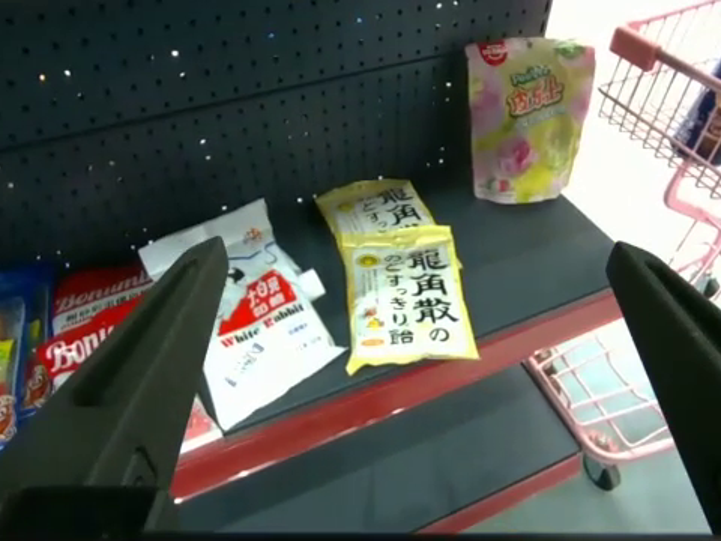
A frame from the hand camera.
Compute the depth difference, pixel (639, 417) minus pixel (193, 480). (Unit: mm) Answer in a sentence.
Answer:
Relative to the camera, pixel (639, 417) is deeper than pixel (193, 480) by 529 millimetres.
For the log: distance between pixel (470, 248) and pixel (565, 442) (mm)? Answer in a sentence.
Answer:
distance from pixel (470, 248) to pixel (565, 442) is roughly 443 millimetres
Would pixel (262, 172) be farther from the viewpoint than pixel (371, 451)? True or false?
Answer:
false
Less than 300 millimetres from the camera: is that where pixel (23, 218) is? True or false?
Answer:
false
Can you tell how far pixel (470, 248) is from the camera (mm)? Answer in a sentence.
Answer:
The camera is separated from pixel (470, 248) by 609 millimetres.
Distance of pixel (565, 442) from the lens (mm)? Answer in a sentence.
Answer:
The depth of pixel (565, 442) is 823 millimetres.
